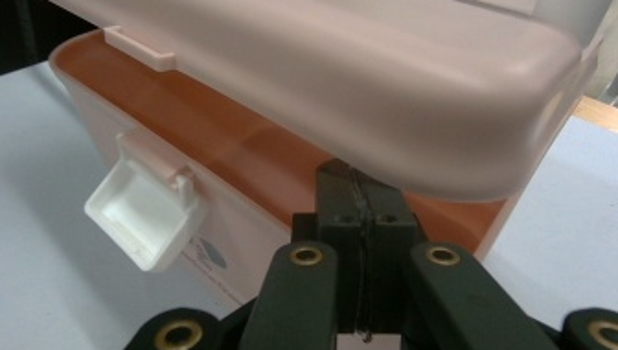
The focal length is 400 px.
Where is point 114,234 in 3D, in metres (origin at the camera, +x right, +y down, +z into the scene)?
(-0.073, 0.023, 0.152)

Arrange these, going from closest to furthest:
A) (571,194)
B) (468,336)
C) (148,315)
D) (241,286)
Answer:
(468,336) → (241,286) → (148,315) → (571,194)

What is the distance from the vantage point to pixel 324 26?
78 millimetres

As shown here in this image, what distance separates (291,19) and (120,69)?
147mm

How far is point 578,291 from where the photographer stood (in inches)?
9.46

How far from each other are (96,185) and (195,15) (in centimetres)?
25.8

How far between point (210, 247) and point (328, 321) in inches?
5.37

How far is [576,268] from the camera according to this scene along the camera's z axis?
0.827 feet

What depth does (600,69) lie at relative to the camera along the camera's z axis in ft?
5.318

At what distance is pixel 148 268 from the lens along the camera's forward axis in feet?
0.428

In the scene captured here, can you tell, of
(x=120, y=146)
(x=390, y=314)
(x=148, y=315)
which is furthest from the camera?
(x=148, y=315)

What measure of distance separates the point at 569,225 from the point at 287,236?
0.256m

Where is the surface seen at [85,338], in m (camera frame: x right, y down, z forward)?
(-0.124, 0.091, 0.225)

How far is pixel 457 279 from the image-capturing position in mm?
63

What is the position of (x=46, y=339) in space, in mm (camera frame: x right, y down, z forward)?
(-146, 91, 225)

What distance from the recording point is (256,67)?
0.292 feet

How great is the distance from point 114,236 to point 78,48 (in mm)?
111

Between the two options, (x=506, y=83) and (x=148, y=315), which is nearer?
(x=506, y=83)

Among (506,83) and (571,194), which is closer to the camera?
(506,83)

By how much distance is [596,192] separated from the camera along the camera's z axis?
0.298 meters

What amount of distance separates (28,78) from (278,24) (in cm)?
44.8

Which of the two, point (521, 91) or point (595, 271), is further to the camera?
point (595, 271)

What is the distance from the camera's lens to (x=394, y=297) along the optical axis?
7.8 centimetres
